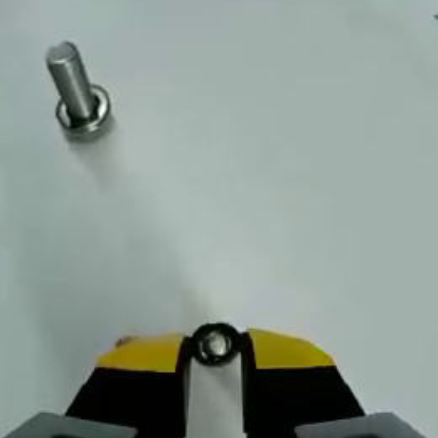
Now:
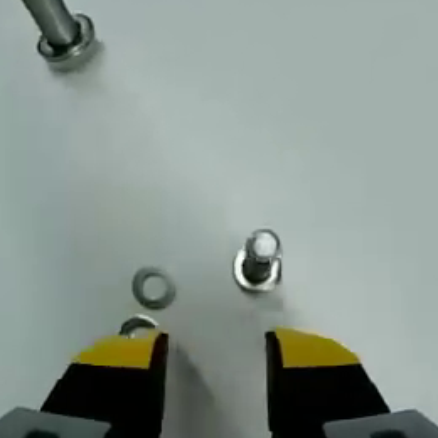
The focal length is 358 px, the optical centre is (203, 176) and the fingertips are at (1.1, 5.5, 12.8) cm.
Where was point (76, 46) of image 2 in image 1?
[93, 122]
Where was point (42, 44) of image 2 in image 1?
[61, 110]
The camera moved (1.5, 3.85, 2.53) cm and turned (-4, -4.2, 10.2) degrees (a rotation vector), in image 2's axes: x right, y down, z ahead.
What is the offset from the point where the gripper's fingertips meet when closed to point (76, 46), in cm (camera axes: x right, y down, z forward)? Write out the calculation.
Match in image 1: (93, 122)
Lens distortion: too large to triangulate
Depth by eye ≈ 18.6 cm
Right of the camera ≈ -7.3 cm
Down from the camera ≈ -7.4 cm
From the fingertips = (right, down, depth) - fingertips = (-7.3, -7.4, 18.6) - (1.1, 5.5, 12.8) = (-8.4, -12.9, 5.8) cm
Is that point where the fingertips would close? no
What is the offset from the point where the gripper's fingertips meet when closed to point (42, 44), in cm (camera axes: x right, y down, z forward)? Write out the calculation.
Match in image 1: (61, 110)
Lens distortion: too large to triangulate
Depth by eye ≈ 19.1 cm
Right of the camera ≈ -9.8 cm
Down from the camera ≈ -8.0 cm
From the fingertips = (right, down, depth) - fingertips = (-9.8, -8.0, 19.1) - (1.1, 5.5, 12.8) = (-10.9, -13.5, 6.3) cm
Is that point where the fingertips would close? no
